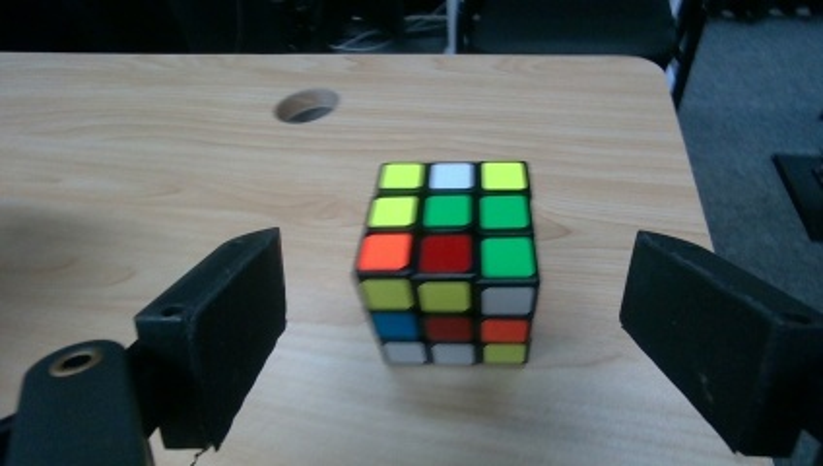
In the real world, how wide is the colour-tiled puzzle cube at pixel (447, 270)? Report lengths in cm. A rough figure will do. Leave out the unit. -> 5
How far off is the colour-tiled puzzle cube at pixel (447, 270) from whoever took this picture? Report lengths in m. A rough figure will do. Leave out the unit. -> 0.13
